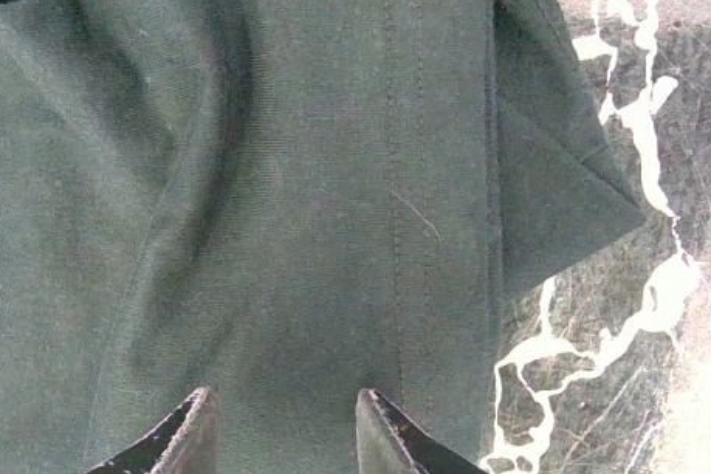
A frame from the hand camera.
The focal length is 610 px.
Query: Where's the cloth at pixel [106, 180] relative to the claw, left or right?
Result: Left
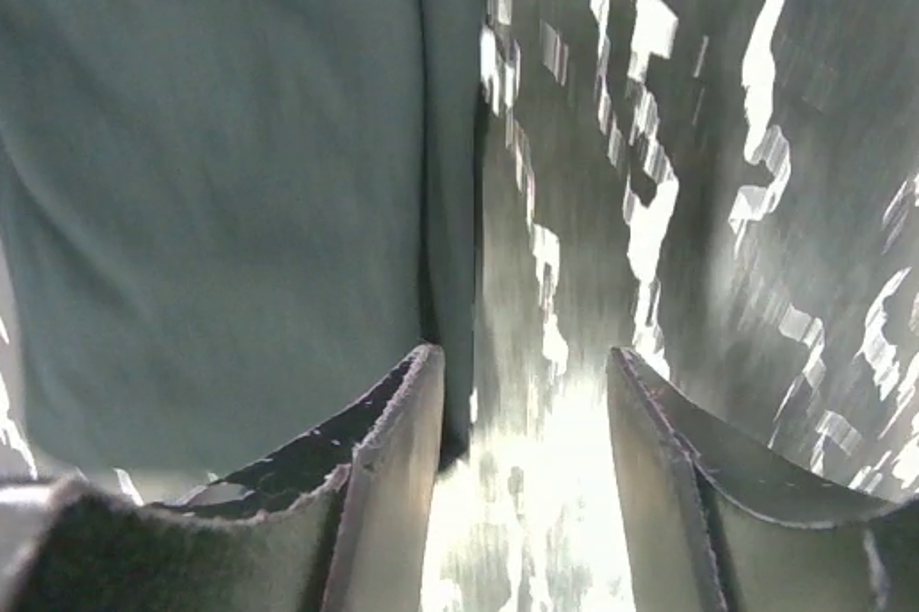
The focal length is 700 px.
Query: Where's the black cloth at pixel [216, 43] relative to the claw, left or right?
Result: Left
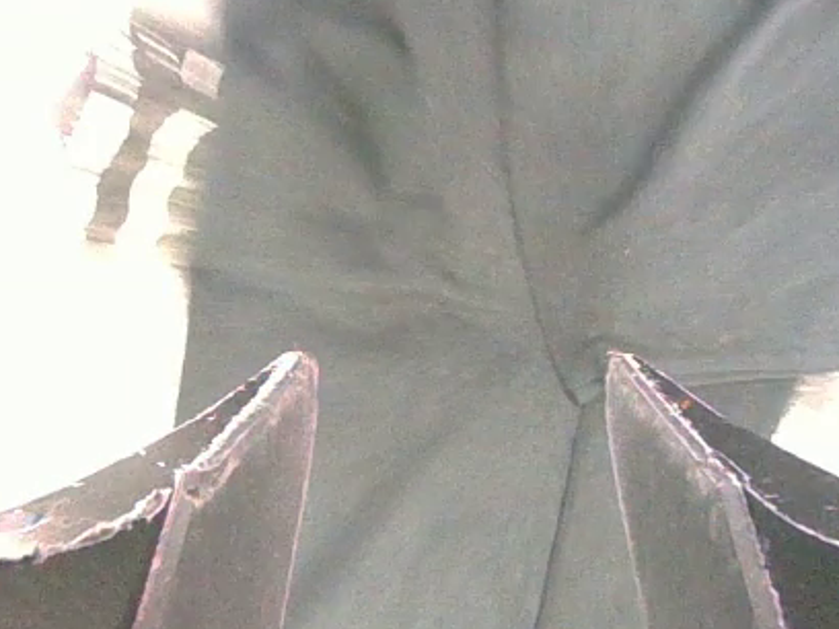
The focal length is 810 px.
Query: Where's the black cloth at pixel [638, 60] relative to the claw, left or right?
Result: Right
